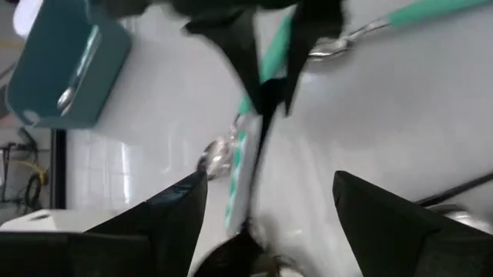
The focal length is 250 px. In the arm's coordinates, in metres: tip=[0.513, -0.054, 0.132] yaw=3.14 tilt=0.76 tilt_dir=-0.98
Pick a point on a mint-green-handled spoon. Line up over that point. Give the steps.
Mint-green-handled spoon: at (327, 51)
Where the gripper would land: (327, 195)
Error right in the image ≈ 0.016 m
Error up in the image ≈ 0.122 m
Image right, in the arm's axes = (cos(yaw), sin(yaw)) = (cos(3.14), sin(3.14)) = (-1.000, 0.002)
Image up, in the arm's axes = (-sin(yaw), cos(yaw)) = (-0.002, -1.000)
Move = error right · image right + error up · image up = 0.016 · (-1.000, 0.002) + 0.122 · (-0.002, -1.000) = (-0.016, -0.122) m
Target = tip + move = (0.513, -0.054) + (-0.016, -0.122) = (0.497, -0.176) m
Distance to move = √((-0.016)² + (-0.122)²) = 0.123 m
Lined up before the move (within 0.02 m)? 0.123 ≥ 0.02, so no
